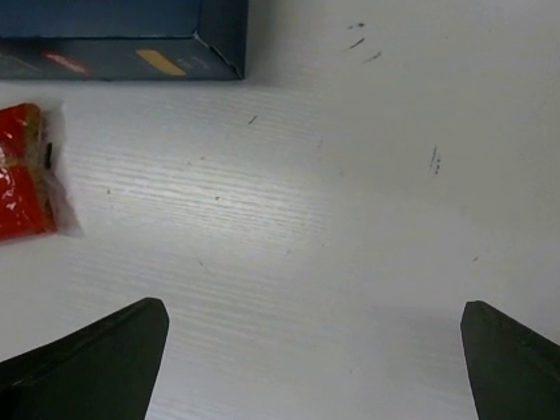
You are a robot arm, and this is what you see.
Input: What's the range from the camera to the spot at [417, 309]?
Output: The spot at [417, 309] sits 30.8 centimeters from the camera.
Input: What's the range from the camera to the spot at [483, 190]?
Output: The spot at [483, 190] sits 30.4 centimeters from the camera.
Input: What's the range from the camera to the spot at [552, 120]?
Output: The spot at [552, 120] sits 29.7 centimeters from the camera.
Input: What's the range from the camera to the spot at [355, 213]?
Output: The spot at [355, 213] sits 32.1 centimeters from the camera.
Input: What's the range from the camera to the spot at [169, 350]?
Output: The spot at [169, 350] sits 34.2 centimeters from the camera.
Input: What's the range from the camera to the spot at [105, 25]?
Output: The spot at [105, 25] sits 28.3 centimeters from the camera.
